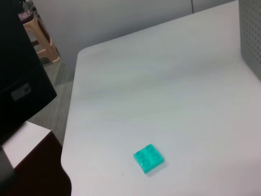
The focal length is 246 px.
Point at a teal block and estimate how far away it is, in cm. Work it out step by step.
Location: (148, 159)
Edge pixels: (142, 148), (155, 167)
Apparent size = sqrt((155 - 142)^2 + (167 - 148)^2) = 23 px
Physical size: about 3.2 cm
Depth = focal length * physical size / apparent size = 246 * 3.2 / 23 = 34.2 cm
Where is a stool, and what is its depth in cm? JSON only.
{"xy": [38, 35], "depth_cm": 230.7}
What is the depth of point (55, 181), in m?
0.845
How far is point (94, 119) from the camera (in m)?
0.439
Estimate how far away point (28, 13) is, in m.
2.308
